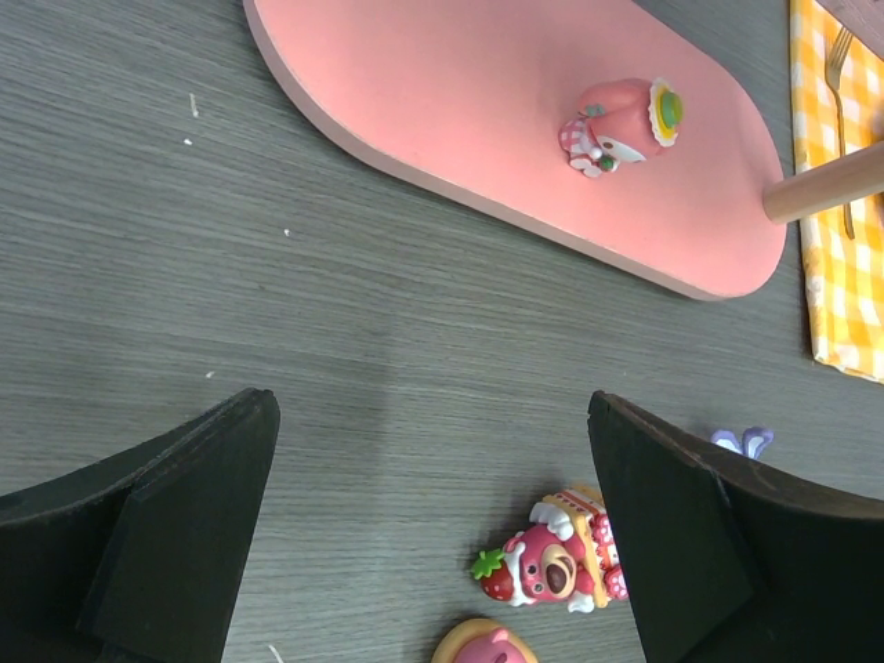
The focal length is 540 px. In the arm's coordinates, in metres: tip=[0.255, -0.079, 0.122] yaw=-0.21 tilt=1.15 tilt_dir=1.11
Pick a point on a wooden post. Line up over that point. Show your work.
Wooden post: at (848, 178)
Spot straight below the gripper: (317, 419)
Gap right in the picture ≈ 0.314 m
Gap up in the picture ≈ 0.155 m
Picture right, in the arm's axes = (cos(yaw), sin(yaw)) = (cos(-0.21), sin(-0.21)) = (0.978, -0.208)
Picture up, in the arm's axes = (-sin(yaw), cos(yaw)) = (0.208, 0.978)
Move = gap right × picture right + gap up × picture up = 0.314 × (0.978, -0.208) + 0.155 × (0.208, 0.978) = (0.339, 0.086) m
Goal = tip + move = (0.255, -0.079) + (0.339, 0.086) = (0.594, 0.007) m
Length of the move = √(0.339² + 0.086²) = 0.350 m
Lined up to begin with (within 0.02 m)? 0.350 ≥ 0.02, so no
